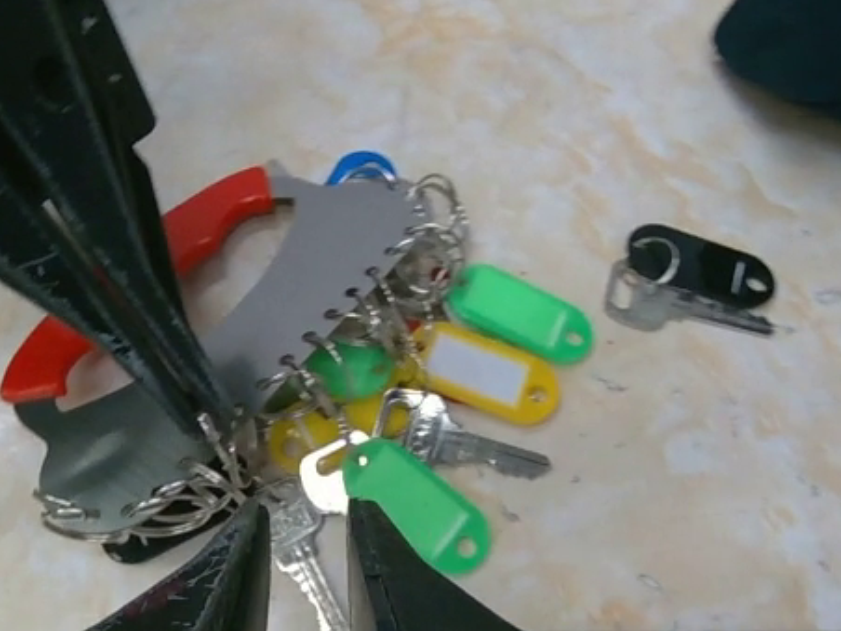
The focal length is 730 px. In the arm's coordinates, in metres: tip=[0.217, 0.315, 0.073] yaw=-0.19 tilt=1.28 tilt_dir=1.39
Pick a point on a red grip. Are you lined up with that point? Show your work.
Red grip: pixel (201, 222)
Going straight down, the gripper lands at: (320, 579)
Error right in the picture ≈ -0.041 m
Error up in the picture ≈ 0.117 m
Picture right, in the arm's axes = (cos(yaw), sin(yaw)) = (cos(-0.19), sin(-0.19)) = (0.982, -0.189)
Picture up, in the arm's axes = (-sin(yaw), cos(yaw)) = (0.189, 0.982)
Move = error right · picture right + error up · picture up = -0.041 · (0.982, -0.189) + 0.117 · (0.189, 0.982) = (-0.018, 0.123) m
Goal = tip + move = (0.217, 0.315) + (-0.018, 0.123) = (0.199, 0.438) m
Length of the move = √((-0.018)² + 0.123²) = 0.124 m
Lined up (within 0.02 m)? 0.124 ≥ 0.02, so no
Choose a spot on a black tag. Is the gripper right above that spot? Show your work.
Black tag: pixel (680, 259)
Going straight down, the gripper lands at: (320, 579)
Error right in the picture ≈ 0.116 m
Error up in the picture ≈ 0.102 m
Picture right, in the arm's axes = (cos(yaw), sin(yaw)) = (cos(-0.19), sin(-0.19)) = (0.982, -0.189)
Picture up, in the arm's axes = (-sin(yaw), cos(yaw)) = (0.189, 0.982)
Move = error right · picture right + error up · picture up = 0.116 · (0.982, -0.189) + 0.102 · (0.189, 0.982) = (0.133, 0.078) m
Goal = tip + move = (0.217, 0.315) + (0.133, 0.078) = (0.350, 0.393) m
Length of the move = √(0.133² + 0.078²) = 0.154 m
Lined up (within 0.02 m)? 0.154 ≥ 0.02, so no
